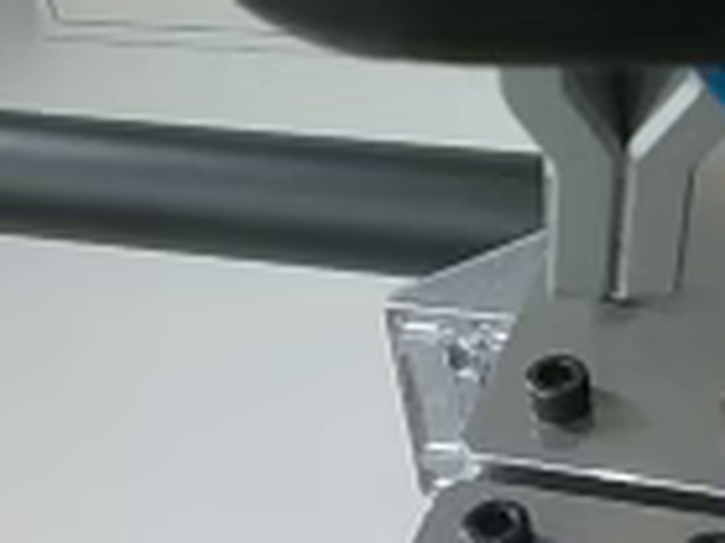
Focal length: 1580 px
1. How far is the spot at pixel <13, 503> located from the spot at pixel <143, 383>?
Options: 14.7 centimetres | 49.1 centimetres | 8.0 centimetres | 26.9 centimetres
14.7 centimetres
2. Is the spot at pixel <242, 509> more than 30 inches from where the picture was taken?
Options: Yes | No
Yes
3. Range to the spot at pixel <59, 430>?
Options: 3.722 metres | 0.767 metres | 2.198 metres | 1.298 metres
1.298 metres
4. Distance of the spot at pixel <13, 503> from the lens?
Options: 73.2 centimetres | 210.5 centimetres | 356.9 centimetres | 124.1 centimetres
124.1 centimetres
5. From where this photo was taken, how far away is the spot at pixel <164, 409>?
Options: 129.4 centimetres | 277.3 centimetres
129.4 centimetres
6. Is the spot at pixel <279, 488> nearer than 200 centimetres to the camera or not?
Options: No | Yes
Yes
